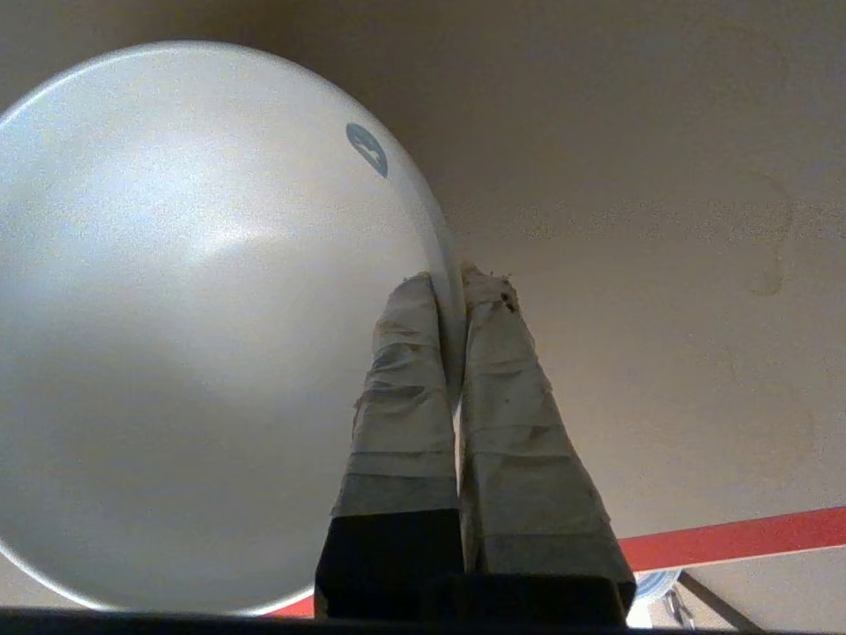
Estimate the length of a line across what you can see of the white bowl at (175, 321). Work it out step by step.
Real size ≈ 12.1 cm
Endpoints: (2, 552), (346, 95)
Size in pixels = √((346 − 2)² + (552 − 95)²) = 572 px
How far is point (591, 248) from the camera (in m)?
0.17
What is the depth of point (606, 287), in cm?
16.9
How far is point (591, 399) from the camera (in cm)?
16.5
